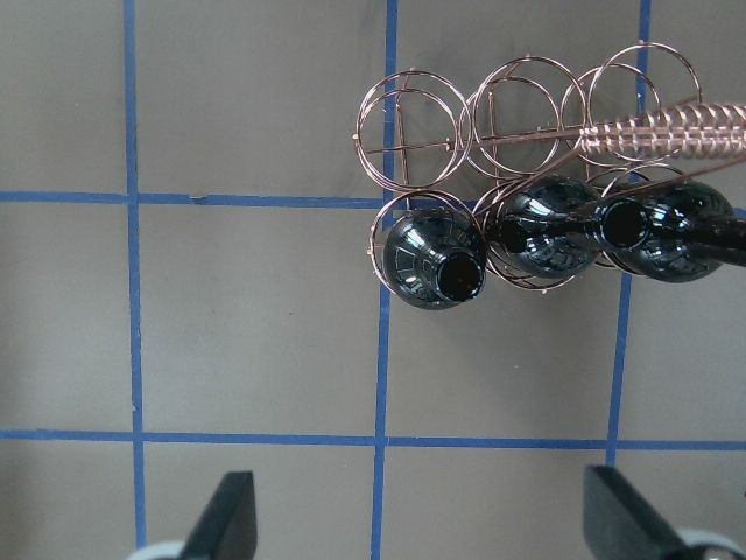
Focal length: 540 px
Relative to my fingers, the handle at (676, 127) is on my right.
